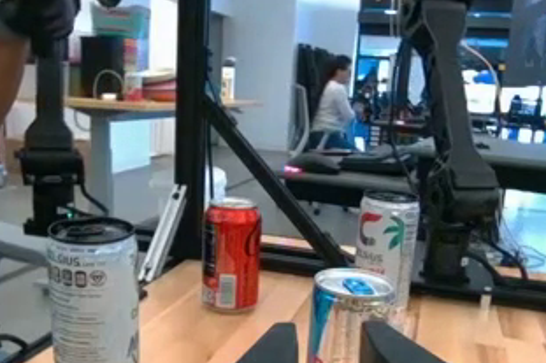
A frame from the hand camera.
If the red can at pixel [232, 232] and the white can at pixel [383, 248] swapped places, which way would the white can at pixel [383, 248] have to move across the image, right or left?
left
Turn this photo 90° to the right: does the red can at pixel [232, 232] end up below or above the white can at pixel [383, 248]?
above
